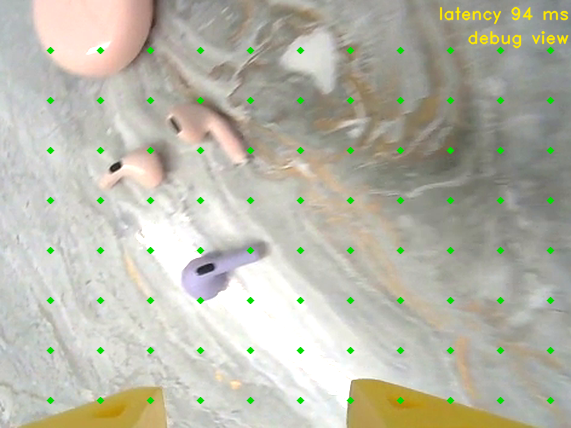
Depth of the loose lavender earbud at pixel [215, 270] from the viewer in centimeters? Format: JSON {"value_cm": 17.0}
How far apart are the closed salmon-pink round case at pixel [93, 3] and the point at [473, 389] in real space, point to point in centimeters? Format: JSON {"value_cm": 18.6}
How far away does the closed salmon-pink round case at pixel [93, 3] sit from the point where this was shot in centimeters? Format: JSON {"value_cm": 16.4}
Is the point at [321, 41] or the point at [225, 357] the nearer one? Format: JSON {"value": "point at [321, 41]"}
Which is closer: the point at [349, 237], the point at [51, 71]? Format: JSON {"value": "point at [349, 237]"}
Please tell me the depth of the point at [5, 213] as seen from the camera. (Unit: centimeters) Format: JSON {"value_cm": 21.7}
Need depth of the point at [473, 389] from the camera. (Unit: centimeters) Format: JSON {"value_cm": 15.9}
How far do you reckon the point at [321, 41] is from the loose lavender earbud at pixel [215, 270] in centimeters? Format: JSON {"value_cm": 8.7}
